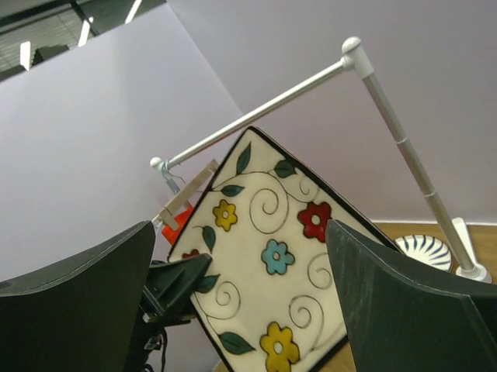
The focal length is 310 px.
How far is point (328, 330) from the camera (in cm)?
25.5
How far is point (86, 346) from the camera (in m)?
0.089
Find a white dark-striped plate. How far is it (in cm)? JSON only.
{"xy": [427, 249], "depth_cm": 78.1}
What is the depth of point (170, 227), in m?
0.678
